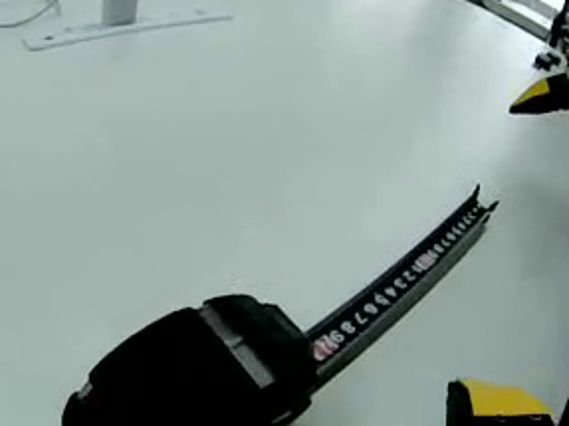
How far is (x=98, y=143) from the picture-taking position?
289 millimetres

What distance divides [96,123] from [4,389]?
0.224 m

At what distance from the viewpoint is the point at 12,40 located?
39.8 cm

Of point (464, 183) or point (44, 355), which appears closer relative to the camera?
point (44, 355)

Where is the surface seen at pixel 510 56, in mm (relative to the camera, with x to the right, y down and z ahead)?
(562, -358, 867)

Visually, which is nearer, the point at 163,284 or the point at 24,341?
the point at 24,341

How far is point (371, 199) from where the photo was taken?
0.313 meters

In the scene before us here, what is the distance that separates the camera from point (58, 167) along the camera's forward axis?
26.1 cm

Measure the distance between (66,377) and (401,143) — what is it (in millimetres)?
338

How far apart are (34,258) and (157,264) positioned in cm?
7.1

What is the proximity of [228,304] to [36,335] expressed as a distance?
0.119 metres

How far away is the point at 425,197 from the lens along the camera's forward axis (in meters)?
0.332

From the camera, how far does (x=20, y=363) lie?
0.524 ft

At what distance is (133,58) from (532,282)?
43.4 centimetres

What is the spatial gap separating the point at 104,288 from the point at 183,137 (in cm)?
15.1

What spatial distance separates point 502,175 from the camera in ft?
1.302

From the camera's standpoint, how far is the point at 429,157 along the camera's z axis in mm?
384

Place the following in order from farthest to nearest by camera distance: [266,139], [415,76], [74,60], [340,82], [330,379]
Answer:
[415,76] > [340,82] > [74,60] > [266,139] > [330,379]

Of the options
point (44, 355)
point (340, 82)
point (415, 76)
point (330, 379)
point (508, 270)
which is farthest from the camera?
point (415, 76)

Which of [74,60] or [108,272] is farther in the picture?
[74,60]

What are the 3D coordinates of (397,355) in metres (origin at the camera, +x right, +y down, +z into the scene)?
(0.063, 0.078, 0.217)

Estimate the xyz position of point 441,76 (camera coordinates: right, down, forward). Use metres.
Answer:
(0.243, -0.199, 0.585)

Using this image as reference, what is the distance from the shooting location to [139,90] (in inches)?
14.19
